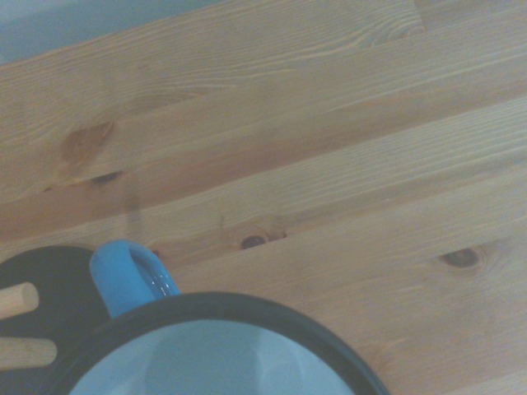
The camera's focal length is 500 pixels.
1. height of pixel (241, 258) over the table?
0.0 cm
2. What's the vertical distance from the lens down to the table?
38.6 cm
